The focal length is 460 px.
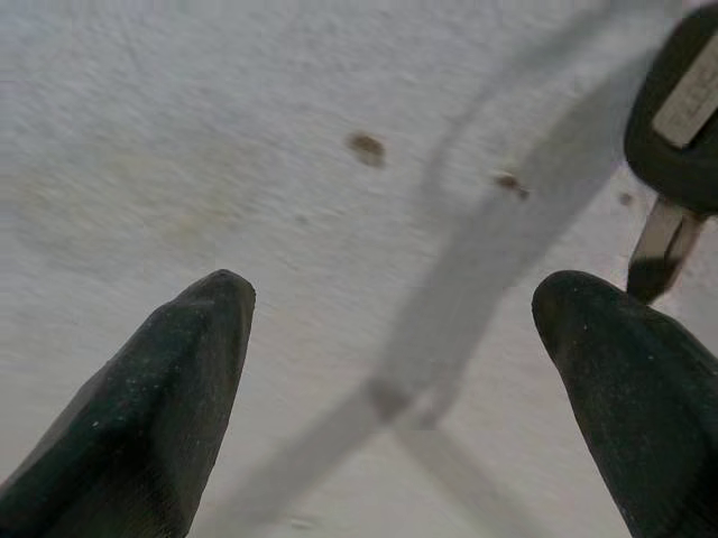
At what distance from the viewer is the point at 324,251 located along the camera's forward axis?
129 mm

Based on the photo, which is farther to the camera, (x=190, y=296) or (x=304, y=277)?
(x=304, y=277)

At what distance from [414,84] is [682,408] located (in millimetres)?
76

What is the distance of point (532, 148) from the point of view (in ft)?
0.331

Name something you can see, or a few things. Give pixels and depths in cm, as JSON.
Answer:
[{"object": "black-headed key", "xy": [679, 107], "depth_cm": 8.9}]

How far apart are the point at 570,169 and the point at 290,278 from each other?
0.081 metres

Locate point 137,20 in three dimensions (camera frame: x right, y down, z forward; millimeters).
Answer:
(-48, -52, 97)

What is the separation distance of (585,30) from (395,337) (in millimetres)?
96

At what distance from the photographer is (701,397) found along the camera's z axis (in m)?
0.060

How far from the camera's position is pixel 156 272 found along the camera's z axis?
0.461 ft

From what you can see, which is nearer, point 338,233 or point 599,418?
point 599,418

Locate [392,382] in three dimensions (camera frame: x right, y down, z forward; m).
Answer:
(0.011, 0.042, 0.158)

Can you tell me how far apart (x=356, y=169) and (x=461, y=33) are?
3.8 cm

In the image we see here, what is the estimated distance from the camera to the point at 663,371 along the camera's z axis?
6.5cm

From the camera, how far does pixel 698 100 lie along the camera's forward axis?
8.7cm

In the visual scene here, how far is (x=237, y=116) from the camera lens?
10.8 cm

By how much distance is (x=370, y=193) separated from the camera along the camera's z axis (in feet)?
0.381

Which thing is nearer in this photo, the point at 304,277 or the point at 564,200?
the point at 564,200
